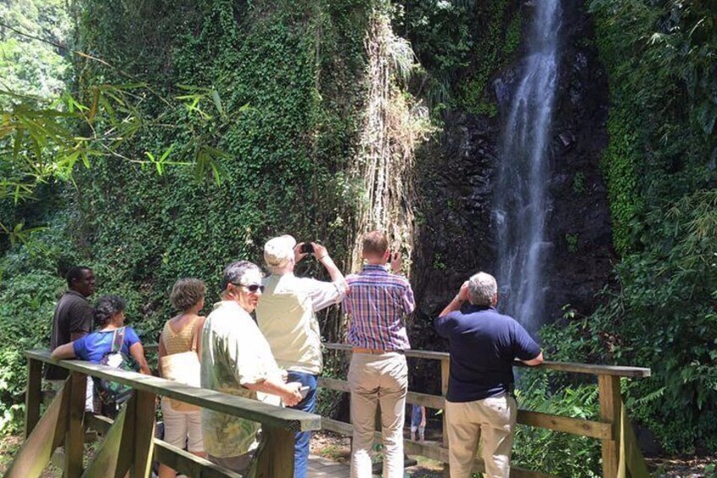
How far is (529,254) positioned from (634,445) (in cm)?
719

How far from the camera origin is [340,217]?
8.81m

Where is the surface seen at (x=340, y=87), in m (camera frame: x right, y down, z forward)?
(-0.28, -2.33, 9.27)

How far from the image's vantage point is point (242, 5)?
10633 millimetres

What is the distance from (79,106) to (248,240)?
21.7 ft

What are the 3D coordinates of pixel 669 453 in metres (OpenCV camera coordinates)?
(4.08, 2.82, 7.90)

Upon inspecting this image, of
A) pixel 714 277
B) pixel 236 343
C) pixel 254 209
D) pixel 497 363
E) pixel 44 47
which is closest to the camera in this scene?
pixel 236 343

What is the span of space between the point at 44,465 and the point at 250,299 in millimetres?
2050

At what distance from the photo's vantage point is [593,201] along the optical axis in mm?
10711

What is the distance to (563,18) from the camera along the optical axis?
1219cm

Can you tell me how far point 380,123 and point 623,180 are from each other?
14.3ft

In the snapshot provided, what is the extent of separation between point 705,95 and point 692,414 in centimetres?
424

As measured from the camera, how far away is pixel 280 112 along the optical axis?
30.9 ft

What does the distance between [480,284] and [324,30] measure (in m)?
6.61

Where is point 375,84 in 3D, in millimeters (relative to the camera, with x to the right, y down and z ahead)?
(267, -2384, 9281)

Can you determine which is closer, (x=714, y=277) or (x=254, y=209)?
(x=714, y=277)

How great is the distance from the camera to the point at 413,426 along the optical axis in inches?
291

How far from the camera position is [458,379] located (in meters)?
3.84

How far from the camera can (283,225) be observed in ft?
30.2

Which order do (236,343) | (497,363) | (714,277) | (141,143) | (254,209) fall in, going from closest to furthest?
(236,343) < (497,363) < (714,277) < (254,209) < (141,143)

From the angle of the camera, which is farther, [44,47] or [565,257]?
[44,47]

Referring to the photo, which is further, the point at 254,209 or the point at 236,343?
the point at 254,209

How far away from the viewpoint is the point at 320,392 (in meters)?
8.55
